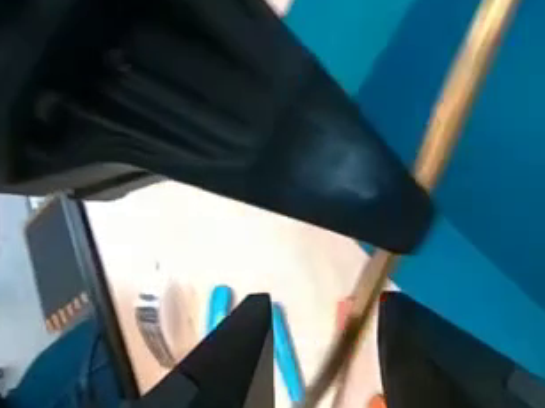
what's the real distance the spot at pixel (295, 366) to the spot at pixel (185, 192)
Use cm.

15.0

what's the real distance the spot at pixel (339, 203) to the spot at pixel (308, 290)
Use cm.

23.7

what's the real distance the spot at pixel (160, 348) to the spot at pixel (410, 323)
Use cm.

38.6

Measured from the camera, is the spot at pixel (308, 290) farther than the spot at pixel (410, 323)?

Yes.

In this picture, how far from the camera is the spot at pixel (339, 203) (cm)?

10.6

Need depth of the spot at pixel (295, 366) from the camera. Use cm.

34.4

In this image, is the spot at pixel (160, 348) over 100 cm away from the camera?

No.

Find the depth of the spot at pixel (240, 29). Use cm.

10.0

